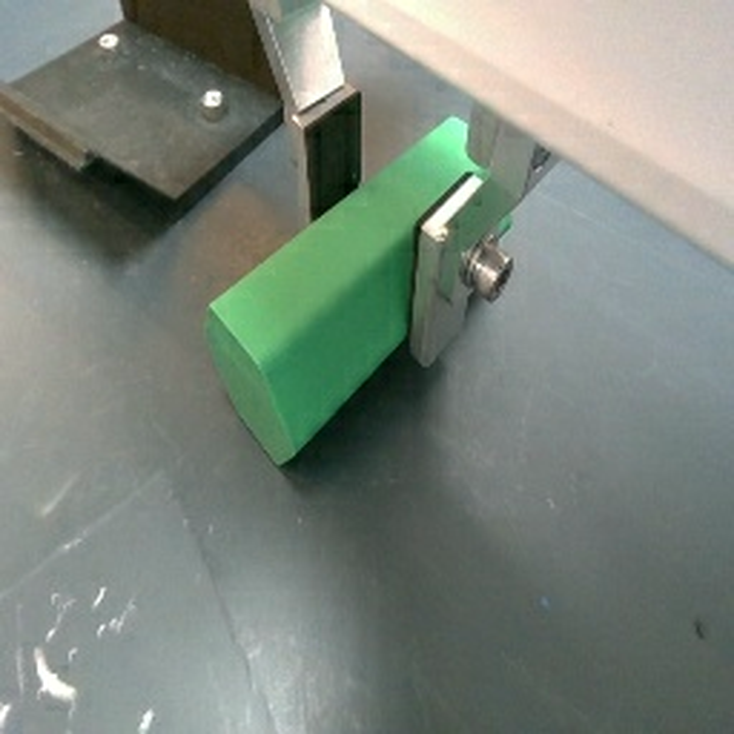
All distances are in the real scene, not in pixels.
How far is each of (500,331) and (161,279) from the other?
0.126m

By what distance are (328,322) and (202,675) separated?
0.073 m

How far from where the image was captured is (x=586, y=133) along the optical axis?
0.208 feet

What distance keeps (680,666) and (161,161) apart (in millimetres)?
220

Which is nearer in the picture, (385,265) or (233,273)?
(385,265)

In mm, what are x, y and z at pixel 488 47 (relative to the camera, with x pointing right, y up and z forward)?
(21, 38, 70)

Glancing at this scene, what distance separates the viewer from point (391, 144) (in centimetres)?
21.3

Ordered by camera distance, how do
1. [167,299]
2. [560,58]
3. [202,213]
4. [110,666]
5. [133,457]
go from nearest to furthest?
[560,58] < [110,666] < [133,457] < [167,299] < [202,213]

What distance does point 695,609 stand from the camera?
117 millimetres

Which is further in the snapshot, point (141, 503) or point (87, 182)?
point (87, 182)

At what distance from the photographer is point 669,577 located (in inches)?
4.74

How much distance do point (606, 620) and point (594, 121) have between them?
0.319ft

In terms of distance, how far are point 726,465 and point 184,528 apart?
0.163 metres

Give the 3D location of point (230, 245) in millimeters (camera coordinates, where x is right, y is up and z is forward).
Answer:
(-51, 36, 178)

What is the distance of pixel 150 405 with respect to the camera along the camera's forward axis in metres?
0.143

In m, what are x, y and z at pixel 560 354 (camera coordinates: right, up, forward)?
(0.071, 0.003, 0.156)

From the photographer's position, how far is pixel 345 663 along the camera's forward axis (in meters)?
0.109

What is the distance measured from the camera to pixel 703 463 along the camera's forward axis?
0.137m

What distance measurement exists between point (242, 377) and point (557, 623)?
97mm

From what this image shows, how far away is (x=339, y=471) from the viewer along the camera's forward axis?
133 millimetres

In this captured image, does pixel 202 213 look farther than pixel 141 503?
Yes

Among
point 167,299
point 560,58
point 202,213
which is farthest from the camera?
point 202,213

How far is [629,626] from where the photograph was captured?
0.114 metres
